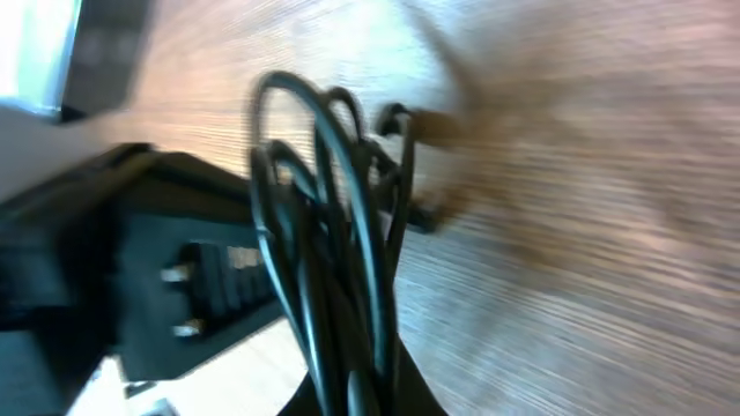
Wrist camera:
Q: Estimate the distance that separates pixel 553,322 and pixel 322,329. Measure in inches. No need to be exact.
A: 4
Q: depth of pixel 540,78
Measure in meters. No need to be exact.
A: 0.13
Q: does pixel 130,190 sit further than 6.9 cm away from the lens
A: Yes
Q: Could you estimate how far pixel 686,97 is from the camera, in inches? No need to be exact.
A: 4
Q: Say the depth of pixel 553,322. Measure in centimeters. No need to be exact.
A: 14
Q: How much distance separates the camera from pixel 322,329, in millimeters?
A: 74
